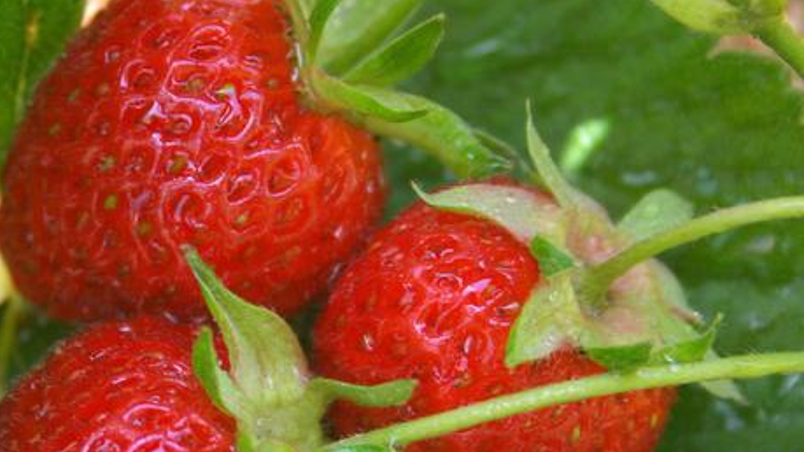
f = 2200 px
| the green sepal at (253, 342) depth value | 17.4 cm. |
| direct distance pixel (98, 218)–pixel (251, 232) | 1.4 cm. |
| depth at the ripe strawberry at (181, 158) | 18.3 cm. |
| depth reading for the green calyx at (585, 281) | 18.0 cm. |
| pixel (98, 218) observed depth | 18.8 cm. |
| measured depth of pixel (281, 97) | 18.4 cm. |
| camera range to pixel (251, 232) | 18.4 cm. |
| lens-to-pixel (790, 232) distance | 19.9 cm. |
